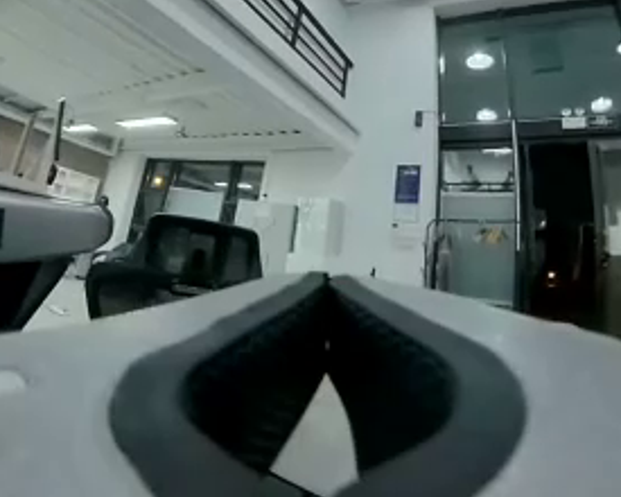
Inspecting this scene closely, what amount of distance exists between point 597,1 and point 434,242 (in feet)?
13.372

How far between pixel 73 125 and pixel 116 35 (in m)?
3.247

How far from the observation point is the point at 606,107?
121.64 inches

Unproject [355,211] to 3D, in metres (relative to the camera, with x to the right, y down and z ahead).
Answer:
(0.564, -0.447, 4.309)

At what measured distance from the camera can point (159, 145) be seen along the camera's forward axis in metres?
6.009

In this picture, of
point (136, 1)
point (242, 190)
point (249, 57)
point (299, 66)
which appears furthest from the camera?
point (242, 190)

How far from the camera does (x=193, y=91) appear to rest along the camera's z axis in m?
3.153

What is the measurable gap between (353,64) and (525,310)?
3927mm

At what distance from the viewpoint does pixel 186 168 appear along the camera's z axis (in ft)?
20.327

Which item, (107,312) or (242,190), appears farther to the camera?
(242,190)

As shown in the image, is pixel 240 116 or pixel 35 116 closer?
pixel 35 116

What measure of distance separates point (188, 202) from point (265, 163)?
1715 millimetres

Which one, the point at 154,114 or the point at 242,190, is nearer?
the point at 154,114

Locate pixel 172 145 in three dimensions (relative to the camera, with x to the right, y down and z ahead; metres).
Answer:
(-2.577, -1.746, 5.907)

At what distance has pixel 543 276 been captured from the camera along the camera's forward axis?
3603 mm

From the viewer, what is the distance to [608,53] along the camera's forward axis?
9.797 ft

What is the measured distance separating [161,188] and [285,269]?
3.569 metres

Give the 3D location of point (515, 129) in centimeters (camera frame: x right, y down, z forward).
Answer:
(251.9, -126.4, 358.5)

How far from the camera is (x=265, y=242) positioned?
4.429 m

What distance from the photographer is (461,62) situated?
3947mm

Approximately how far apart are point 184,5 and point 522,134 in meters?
3.917

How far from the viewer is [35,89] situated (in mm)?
4184

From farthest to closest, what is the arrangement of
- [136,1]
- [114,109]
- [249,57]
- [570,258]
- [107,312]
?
[114,109] → [570,258] → [249,57] → [136,1] → [107,312]
